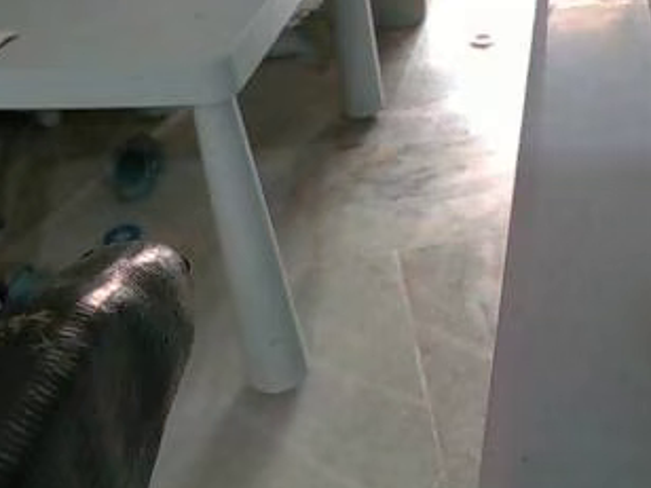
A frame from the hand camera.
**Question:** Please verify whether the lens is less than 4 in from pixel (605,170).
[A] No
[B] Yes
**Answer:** A

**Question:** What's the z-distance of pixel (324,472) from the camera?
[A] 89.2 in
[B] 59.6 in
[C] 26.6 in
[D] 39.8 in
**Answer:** D

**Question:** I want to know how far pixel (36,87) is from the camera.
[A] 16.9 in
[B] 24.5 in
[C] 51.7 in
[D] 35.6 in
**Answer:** D

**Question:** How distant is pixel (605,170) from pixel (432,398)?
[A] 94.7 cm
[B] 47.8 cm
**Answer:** A

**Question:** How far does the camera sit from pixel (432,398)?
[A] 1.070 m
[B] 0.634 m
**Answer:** A

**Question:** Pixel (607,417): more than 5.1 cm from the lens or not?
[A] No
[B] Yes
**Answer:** B

